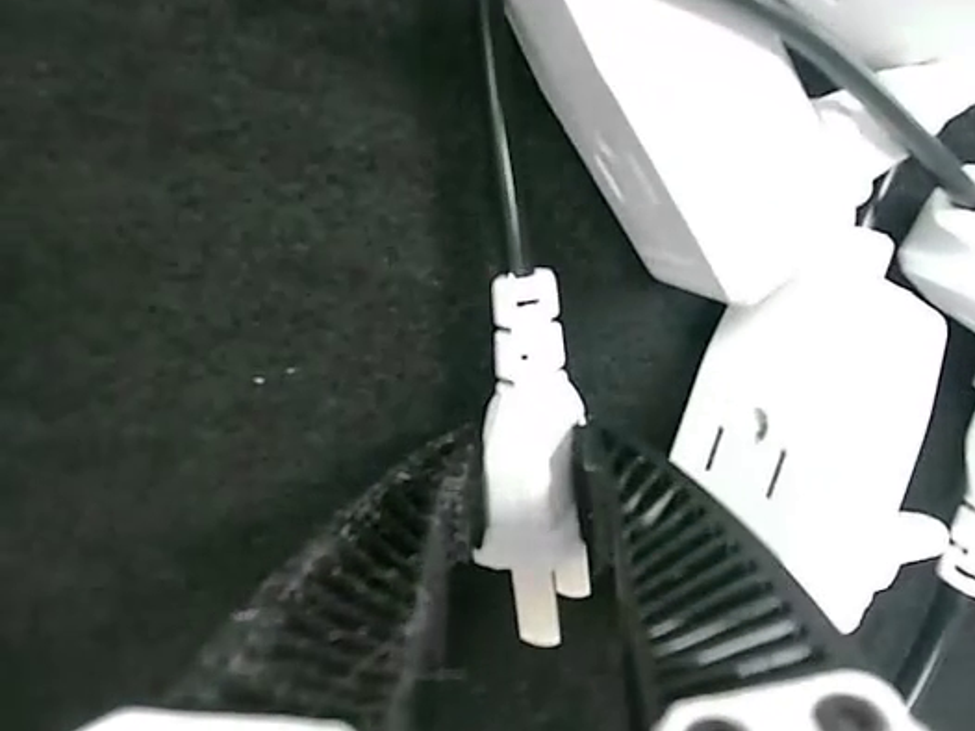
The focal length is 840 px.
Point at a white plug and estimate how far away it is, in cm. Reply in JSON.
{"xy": [531, 397], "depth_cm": 11.7}
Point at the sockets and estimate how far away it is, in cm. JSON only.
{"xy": [797, 436], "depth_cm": 11.5}
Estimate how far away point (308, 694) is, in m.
0.082
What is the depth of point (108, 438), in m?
0.110
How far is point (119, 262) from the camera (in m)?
0.106
